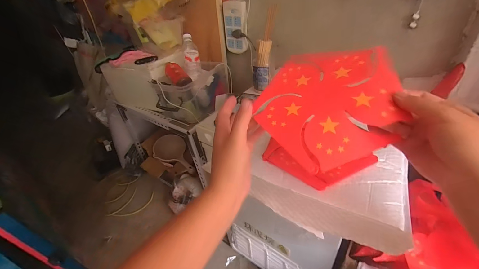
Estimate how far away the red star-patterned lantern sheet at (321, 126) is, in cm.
28.1
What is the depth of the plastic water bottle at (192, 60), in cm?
80.5
